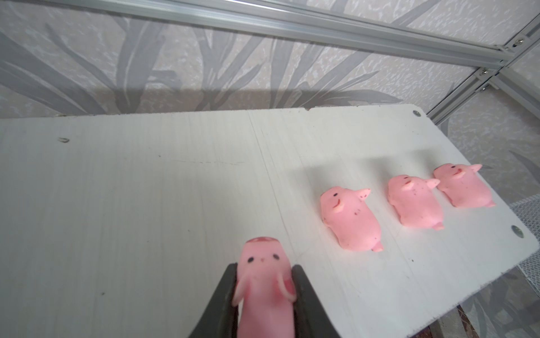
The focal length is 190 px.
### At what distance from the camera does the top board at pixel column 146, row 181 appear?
0.133 m

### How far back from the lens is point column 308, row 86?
0.395 m

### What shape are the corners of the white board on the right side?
Rounded

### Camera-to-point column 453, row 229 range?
0.177 m

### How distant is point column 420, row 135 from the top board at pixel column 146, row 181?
0.309 m

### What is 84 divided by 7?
12

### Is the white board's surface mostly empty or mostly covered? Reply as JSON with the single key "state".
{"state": "mostly empty"}

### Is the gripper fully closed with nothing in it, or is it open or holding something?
Closed around a pink toy

